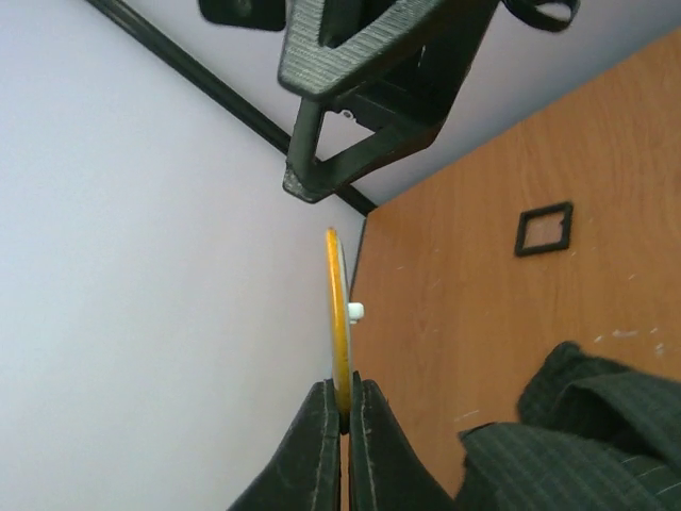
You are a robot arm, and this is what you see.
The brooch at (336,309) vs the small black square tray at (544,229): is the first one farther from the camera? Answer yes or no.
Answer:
no
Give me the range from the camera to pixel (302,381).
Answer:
28.7 inches
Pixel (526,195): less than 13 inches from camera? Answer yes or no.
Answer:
no
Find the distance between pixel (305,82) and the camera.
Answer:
4.5 inches
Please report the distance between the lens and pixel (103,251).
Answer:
23.2 inches
